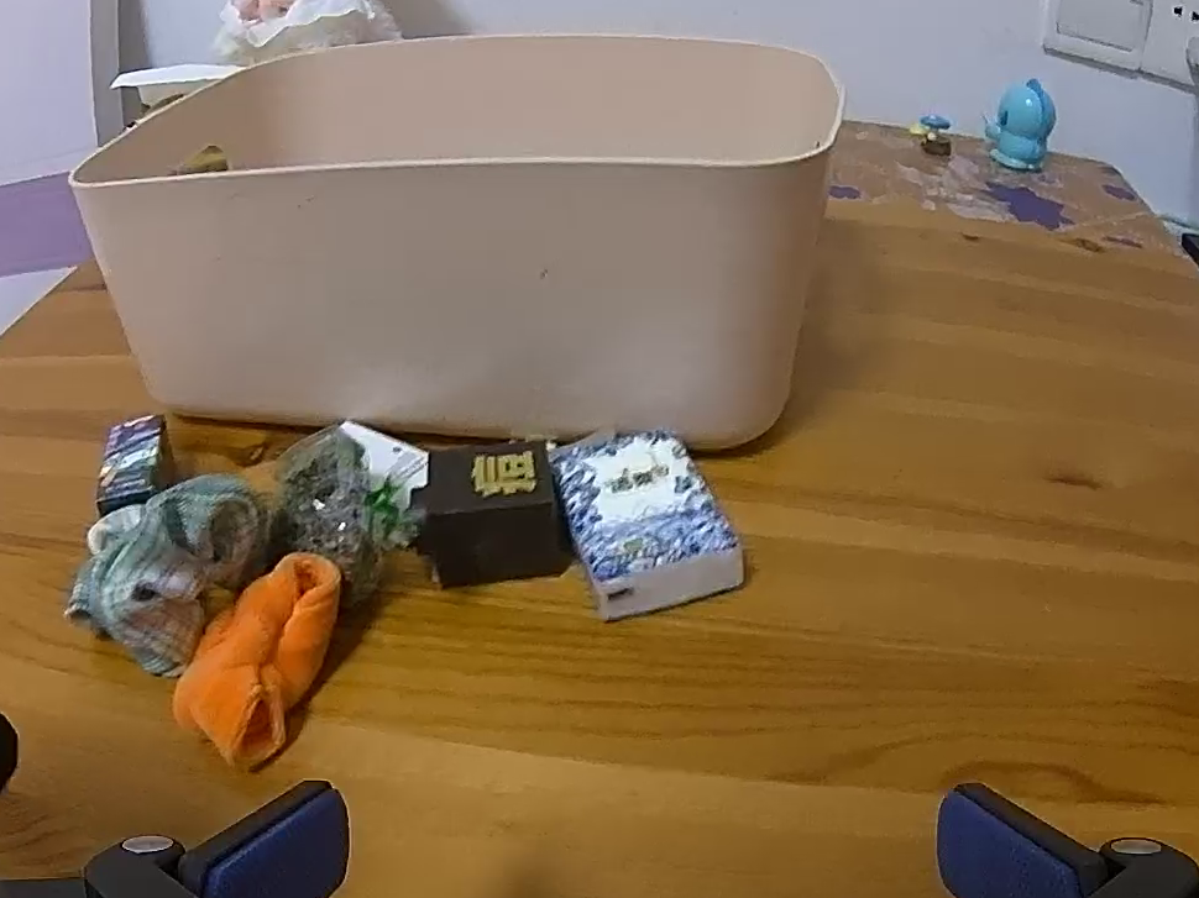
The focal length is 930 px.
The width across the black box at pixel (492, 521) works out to 4.3 centimetres.
